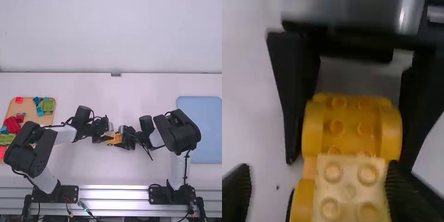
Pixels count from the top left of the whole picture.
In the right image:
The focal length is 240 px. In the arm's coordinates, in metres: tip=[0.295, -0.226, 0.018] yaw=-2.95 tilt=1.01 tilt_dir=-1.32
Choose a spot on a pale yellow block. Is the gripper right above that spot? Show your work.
Pale yellow block: pixel (349, 191)
Going straight down, the gripper lands at: (321, 182)
Gap right in the image ≈ 0.012 m
Gap up in the image ≈ -0.003 m
Image right, in the arm's axes = (cos(yaw), sin(yaw)) = (cos(-2.95), sin(-2.95)) = (-0.982, -0.190)
Image up, in the arm's axes = (-sin(yaw), cos(yaw)) = (0.190, -0.982)
Move = gap right × image right + gap up × image up = 0.012 × (-0.982, -0.190) + (-0.003) × (0.190, -0.982) = (-0.012, 0.001) m
New position = tip + move = (0.295, -0.226) + (-0.012, 0.001) = (0.283, -0.225) m
Length of the move = √((-0.012)² + 0.001²) = 0.012 m
Lined up (within 0.02 m)? 0.012 < 0.02, so yes
